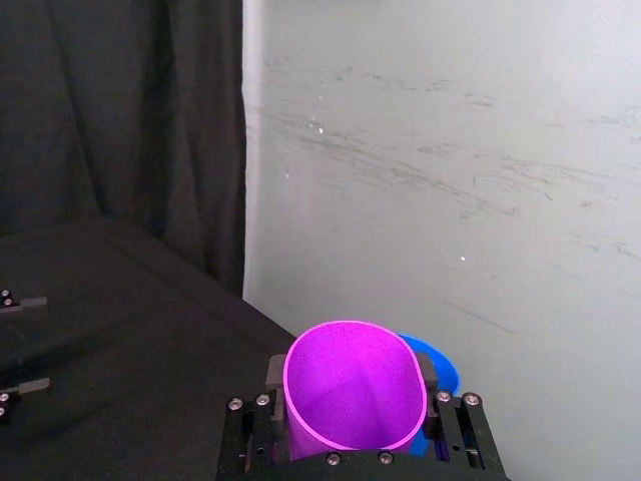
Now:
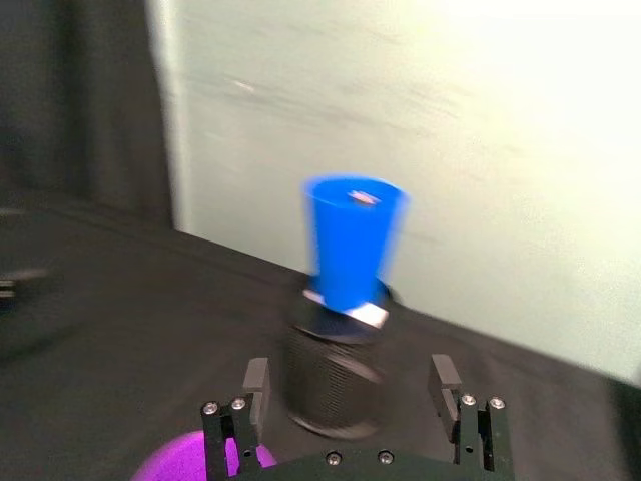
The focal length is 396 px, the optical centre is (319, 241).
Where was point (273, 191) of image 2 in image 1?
[339, 241]
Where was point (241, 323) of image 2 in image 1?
hidden
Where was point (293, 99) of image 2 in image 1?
[370, 152]
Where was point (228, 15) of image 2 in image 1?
[312, 58]
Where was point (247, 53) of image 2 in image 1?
[327, 99]
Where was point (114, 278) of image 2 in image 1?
[150, 346]
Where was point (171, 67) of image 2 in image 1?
[254, 103]
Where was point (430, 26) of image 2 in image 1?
[536, 92]
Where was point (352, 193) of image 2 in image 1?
hidden
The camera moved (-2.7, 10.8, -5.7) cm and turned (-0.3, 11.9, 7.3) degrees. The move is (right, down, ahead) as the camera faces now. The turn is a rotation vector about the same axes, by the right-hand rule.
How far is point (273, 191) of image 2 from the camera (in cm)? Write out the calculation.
Same point in image 1: (339, 241)
Lens distortion: small
Corrected for the turn = (339, 241) rotated by (0.3, -11.9, -7.3) degrees = (256, 242)
Parallax in y = 242 − 191 = 51 px
Pixels from centre = 242 − 241 = 1 px
Depth = (focal length × move down − pixels from centre × move ahead) / parallax = (396 × 10.8 − 1 × (-5.7)) / 51 = (4276.8 − (-5.7)) / 51 = 4282.5 / 51 = 84.0 cm
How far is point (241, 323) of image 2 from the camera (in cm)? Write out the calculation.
Same point in image 1: hidden, so can't triangulate
Depth ≈ 41.1 cm
